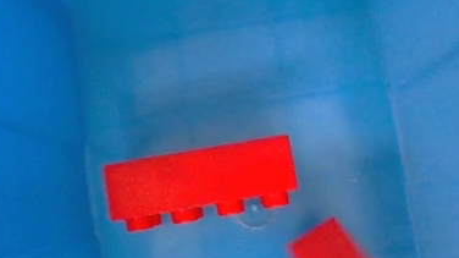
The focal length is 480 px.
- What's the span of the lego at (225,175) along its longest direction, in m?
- It comes to about 0.062 m.
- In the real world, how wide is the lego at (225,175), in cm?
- Just about 1.9 cm.
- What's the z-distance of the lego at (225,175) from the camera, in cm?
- The lego at (225,175) sits about 16.0 cm away.
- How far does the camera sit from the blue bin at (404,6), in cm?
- It's 16.7 cm away.
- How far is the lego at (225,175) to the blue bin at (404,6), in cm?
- About 8.6 cm, straight-line.
